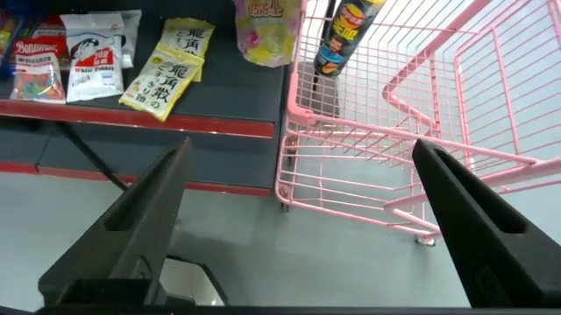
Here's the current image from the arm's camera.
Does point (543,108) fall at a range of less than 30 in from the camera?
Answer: no
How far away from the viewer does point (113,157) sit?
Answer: The depth is 42.7 in.
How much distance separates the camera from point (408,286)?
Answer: The depth is 41.6 in.
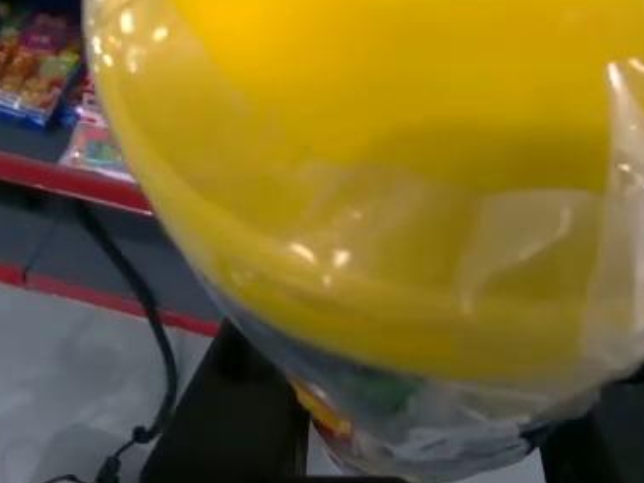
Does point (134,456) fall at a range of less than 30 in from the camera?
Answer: no
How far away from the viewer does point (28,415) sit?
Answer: The depth is 46.3 in.
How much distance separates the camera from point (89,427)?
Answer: The depth is 45.9 in.
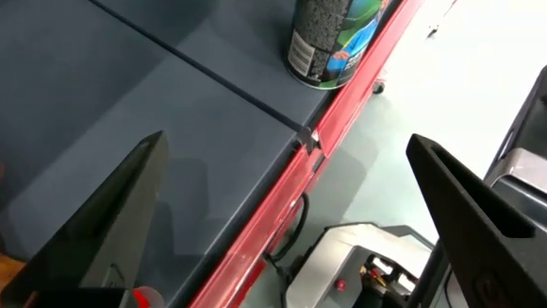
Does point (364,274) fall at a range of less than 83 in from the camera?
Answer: yes
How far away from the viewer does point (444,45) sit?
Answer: The depth is 66.4 in.
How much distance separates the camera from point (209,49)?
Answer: The depth is 11.2 in.
